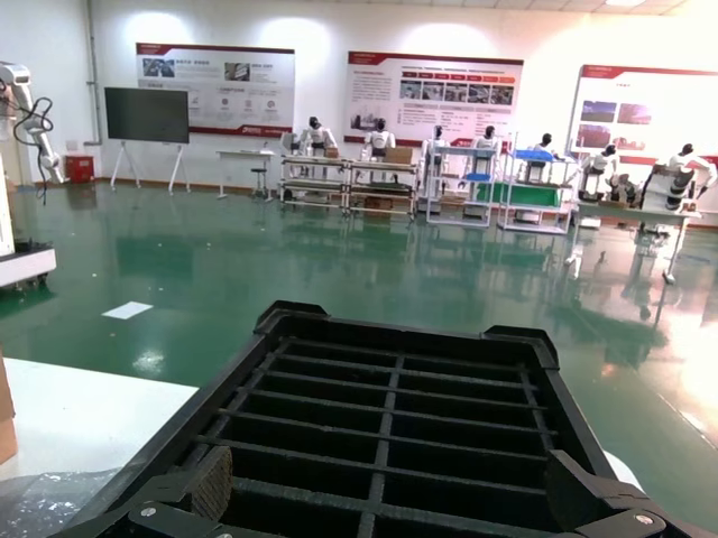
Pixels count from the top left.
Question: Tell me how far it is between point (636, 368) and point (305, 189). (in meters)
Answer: around 4.65 meters

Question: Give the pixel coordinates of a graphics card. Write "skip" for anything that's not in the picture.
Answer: skip

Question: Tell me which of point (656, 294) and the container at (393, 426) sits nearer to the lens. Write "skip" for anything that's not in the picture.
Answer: the container at (393, 426)

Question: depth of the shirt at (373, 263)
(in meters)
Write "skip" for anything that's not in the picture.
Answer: skip

